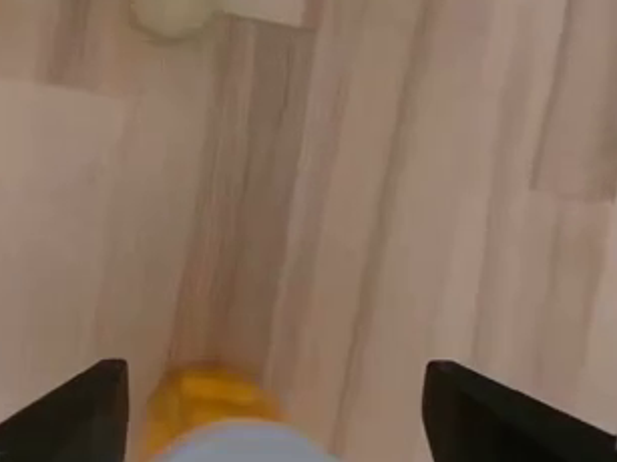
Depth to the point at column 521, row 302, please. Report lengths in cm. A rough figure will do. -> Roughly 19 centimetres from the viewpoint.
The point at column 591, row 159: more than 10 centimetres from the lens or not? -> yes
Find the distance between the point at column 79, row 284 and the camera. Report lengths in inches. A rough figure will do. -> It's 6 inches away.
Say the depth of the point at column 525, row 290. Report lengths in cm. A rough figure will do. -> I'd say 19 centimetres.
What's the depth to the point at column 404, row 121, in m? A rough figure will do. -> Maybe 0.18 metres.
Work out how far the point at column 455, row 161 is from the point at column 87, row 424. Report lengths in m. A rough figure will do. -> Close to 0.14 metres.
